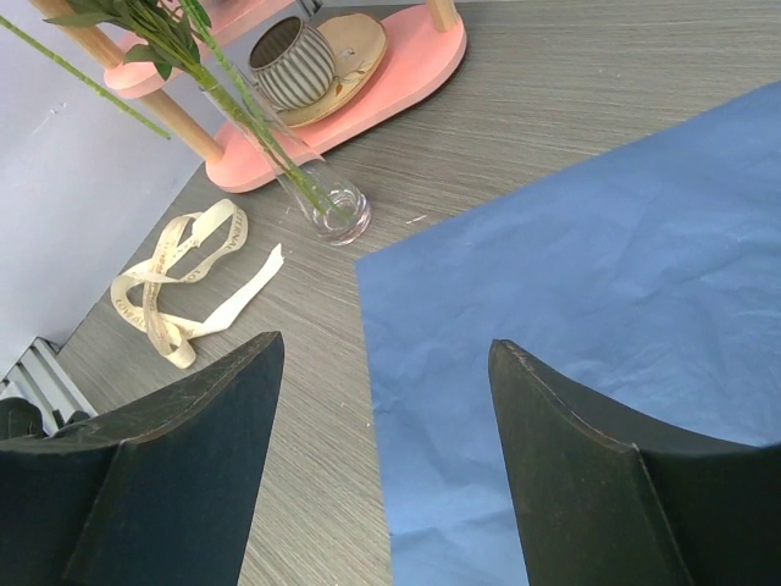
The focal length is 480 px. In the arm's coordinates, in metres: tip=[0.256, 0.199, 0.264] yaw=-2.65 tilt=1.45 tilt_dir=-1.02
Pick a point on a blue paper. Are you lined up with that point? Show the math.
Blue paper: pixel (630, 267)
Spot straight below the gripper: (537, 486)
Gap right in the image ≈ 0.098 m
Gap up in the image ≈ 0.156 m
Image right, in the arm's axes = (cos(yaw), sin(yaw)) = (cos(-2.65), sin(-2.65)) = (-0.882, -0.472)
Image up, in the arm's axes = (-sin(yaw), cos(yaw)) = (0.472, -0.882)
Move = gap right × image right + gap up × image up = 0.098 × (-0.882, -0.472) + 0.156 × (0.472, -0.882) = (-0.013, -0.184) m
Target = tip + move = (0.256, 0.199) + (-0.013, -0.184) = (0.243, 0.015) m
Distance to move = √((-0.013)² + (-0.184)²) = 0.184 m
Lined up (within 0.02 m)? 0.184 ≥ 0.02, so no
